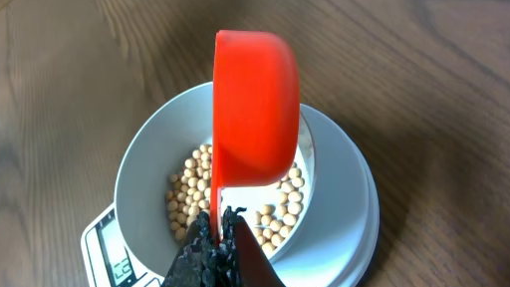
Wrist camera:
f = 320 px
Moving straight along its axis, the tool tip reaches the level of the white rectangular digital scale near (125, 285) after 9 cm.
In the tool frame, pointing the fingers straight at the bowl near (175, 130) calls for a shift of 2 cm left and 2 cm down.
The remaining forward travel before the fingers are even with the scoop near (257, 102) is 3 cm.
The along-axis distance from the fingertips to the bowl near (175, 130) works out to 13 cm.
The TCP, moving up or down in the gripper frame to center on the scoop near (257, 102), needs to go 4 cm up.
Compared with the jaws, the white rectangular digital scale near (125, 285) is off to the left.
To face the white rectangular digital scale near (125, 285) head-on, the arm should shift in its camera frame down.
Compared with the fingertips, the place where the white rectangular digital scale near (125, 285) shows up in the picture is lower.
